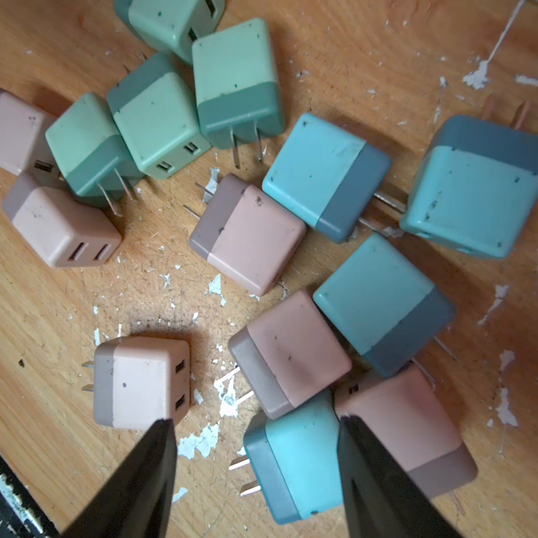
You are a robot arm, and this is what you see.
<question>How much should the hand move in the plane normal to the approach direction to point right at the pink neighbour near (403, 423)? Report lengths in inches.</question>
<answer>right 2.4 inches, down 0.9 inches</answer>
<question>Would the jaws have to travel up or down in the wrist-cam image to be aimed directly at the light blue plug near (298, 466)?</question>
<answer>down</answer>
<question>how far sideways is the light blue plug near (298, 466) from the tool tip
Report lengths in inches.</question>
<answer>right 0.7 inches</answer>
